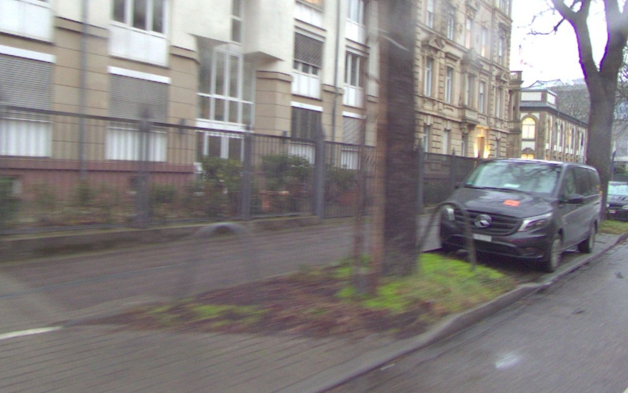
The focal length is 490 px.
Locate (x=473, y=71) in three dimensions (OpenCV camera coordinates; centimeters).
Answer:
(1076, -824, 3475)

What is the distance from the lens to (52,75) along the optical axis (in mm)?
11983

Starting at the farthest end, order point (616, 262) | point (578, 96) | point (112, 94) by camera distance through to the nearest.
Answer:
point (578, 96) → point (112, 94) → point (616, 262)

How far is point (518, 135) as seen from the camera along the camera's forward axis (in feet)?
167

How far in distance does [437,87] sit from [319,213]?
68.6ft

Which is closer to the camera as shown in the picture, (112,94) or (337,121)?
(112,94)

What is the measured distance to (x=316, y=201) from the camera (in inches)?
463

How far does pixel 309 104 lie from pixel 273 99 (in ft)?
7.11

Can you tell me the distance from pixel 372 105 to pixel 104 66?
10454mm

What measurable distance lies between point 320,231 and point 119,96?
7486 mm

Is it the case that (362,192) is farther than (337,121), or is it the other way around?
(337,121)

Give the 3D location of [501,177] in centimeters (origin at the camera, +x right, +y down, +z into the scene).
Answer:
(388, -40, 1082)

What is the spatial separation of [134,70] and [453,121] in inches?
930

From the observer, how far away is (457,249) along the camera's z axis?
979 centimetres

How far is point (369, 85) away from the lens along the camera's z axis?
212 inches

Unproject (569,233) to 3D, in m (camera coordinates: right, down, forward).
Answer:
(4.44, 0.62, 9.29)

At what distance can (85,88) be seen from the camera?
1261 cm

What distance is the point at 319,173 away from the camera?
11.7 m

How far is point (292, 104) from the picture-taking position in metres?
19.9

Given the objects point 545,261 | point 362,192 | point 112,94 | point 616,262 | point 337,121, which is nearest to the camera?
point 362,192

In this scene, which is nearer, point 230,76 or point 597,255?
point 597,255

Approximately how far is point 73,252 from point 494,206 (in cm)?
696

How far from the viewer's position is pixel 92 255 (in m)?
6.79
